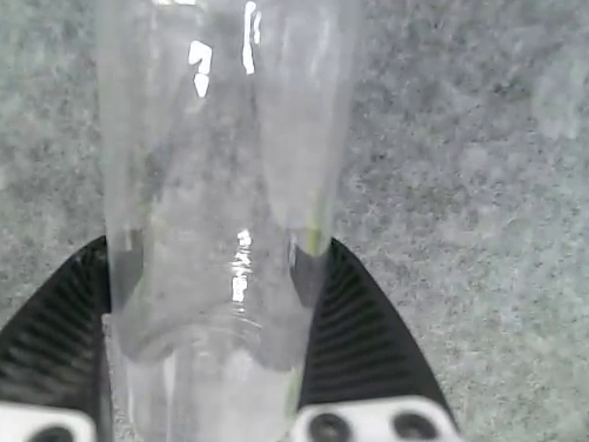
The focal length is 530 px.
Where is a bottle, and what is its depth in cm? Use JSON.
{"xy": [229, 13], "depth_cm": 12.4}
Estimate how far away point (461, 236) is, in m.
0.169
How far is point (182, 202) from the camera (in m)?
0.138
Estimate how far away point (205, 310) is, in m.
0.147
